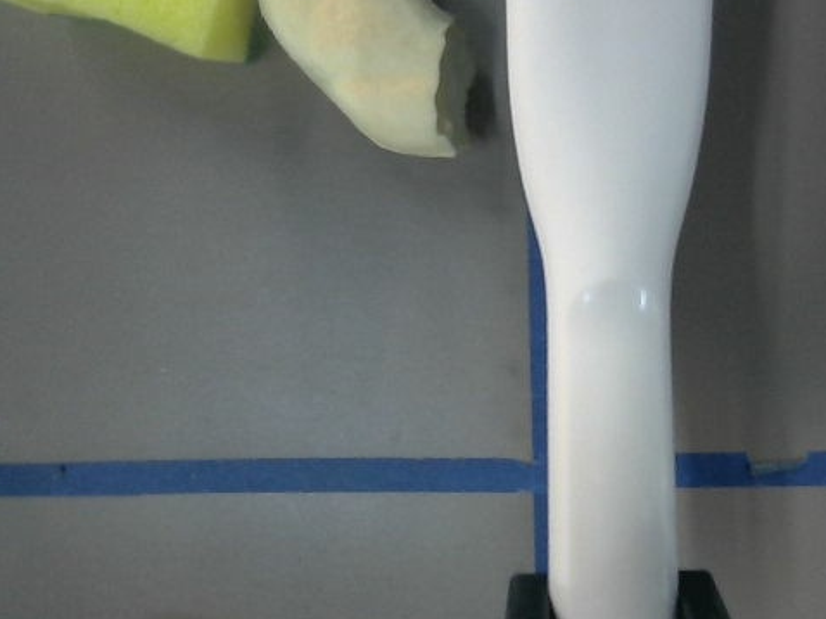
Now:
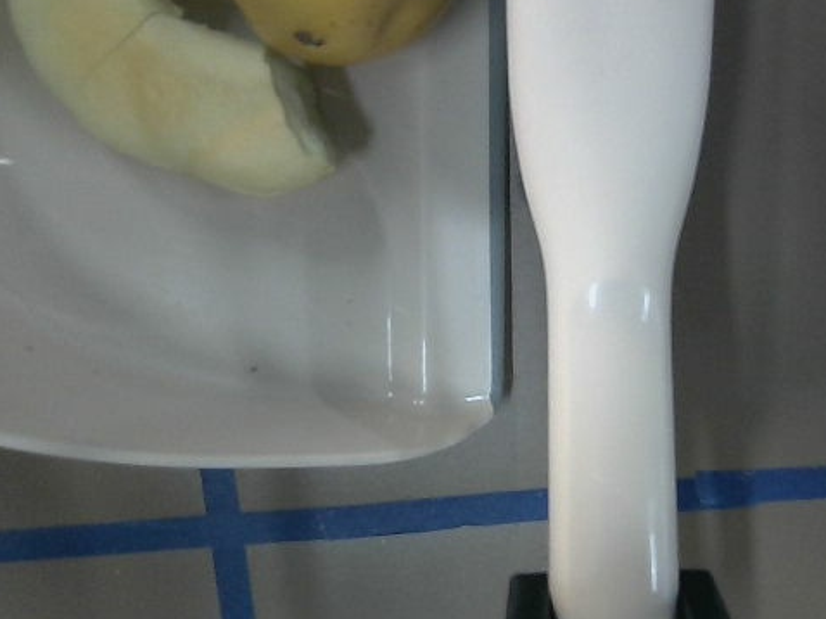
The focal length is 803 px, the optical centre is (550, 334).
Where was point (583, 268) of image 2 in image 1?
moved
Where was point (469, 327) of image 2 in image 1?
out of view
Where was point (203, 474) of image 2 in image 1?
out of view
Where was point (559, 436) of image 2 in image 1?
moved
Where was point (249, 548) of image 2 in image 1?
out of view
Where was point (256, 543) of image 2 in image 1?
out of view
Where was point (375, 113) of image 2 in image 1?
out of view
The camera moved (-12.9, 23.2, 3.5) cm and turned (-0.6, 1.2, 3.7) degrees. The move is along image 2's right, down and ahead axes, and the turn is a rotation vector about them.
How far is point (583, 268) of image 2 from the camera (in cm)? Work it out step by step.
Match in image 1: it moved, so can't triangulate
Depth by eye ≈ 15.5 cm
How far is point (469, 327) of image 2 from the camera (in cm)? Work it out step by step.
Match in image 1: out of view, so can't triangulate
Depth by eye ≈ 22.3 cm
